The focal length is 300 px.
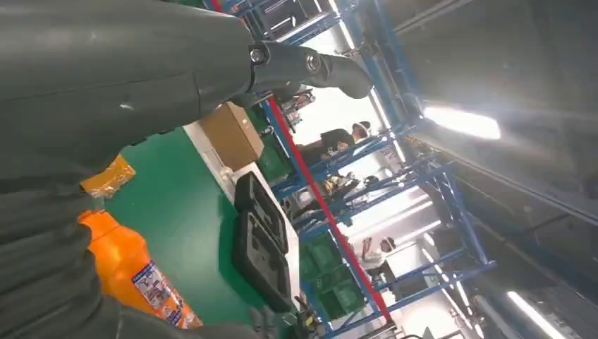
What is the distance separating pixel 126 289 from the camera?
0.33 meters

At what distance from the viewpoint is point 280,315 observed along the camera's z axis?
874 mm

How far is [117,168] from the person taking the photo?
52.5 cm

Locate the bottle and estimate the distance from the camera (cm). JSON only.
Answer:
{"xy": [135, 271], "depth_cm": 35.0}

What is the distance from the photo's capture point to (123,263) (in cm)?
34.0

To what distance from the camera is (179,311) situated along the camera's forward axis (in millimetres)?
386

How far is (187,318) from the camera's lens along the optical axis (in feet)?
1.31
